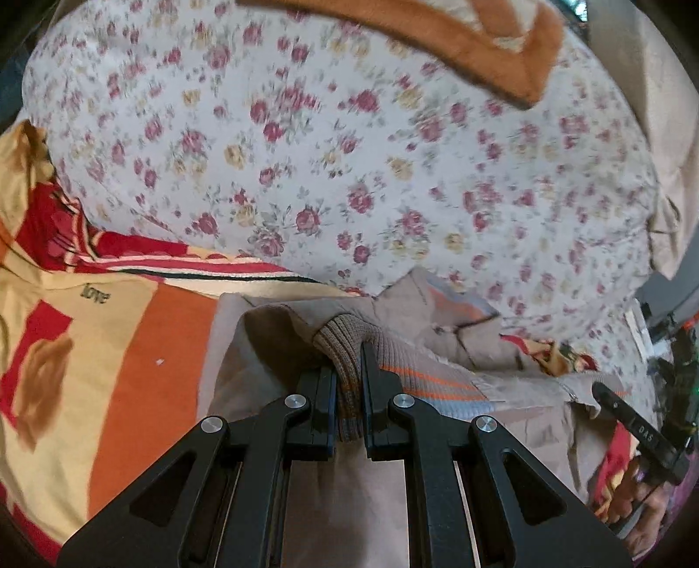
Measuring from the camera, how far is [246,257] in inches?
11.04

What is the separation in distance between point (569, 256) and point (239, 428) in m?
0.502

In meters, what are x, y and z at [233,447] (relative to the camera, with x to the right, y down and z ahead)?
(-0.032, 0.045, 0.061)

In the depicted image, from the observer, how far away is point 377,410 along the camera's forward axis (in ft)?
0.250

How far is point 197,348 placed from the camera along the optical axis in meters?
0.215

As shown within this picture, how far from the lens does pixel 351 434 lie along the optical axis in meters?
0.097

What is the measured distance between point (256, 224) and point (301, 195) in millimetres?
56

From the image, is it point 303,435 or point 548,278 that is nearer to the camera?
point 303,435

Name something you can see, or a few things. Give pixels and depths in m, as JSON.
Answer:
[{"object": "blanket", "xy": [144, 372], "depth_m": 0.176}, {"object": "ribbed hem", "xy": [350, 372], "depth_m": 0.098}]

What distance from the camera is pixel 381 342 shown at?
14.0 cm

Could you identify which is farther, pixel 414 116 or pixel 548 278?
pixel 548 278

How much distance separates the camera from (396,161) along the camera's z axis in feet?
0.861

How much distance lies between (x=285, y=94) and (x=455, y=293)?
0.990 feet

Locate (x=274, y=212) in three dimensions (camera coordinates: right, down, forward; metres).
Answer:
(-0.074, -0.076, 0.263)

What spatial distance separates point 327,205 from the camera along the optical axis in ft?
0.877

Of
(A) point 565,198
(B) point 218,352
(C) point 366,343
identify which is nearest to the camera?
(C) point 366,343

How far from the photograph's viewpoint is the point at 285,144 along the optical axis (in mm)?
243

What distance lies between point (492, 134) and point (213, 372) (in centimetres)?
38.4
